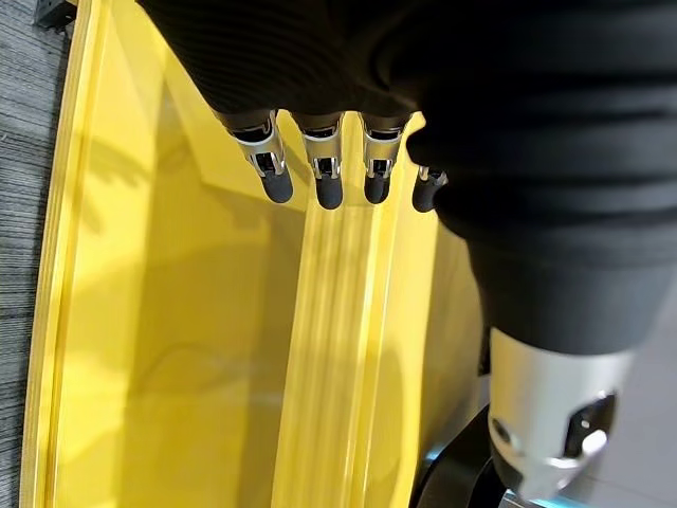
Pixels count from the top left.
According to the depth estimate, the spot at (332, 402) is six inches from the camera.
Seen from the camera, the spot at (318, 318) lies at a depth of seven inches.
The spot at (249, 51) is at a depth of three inches.
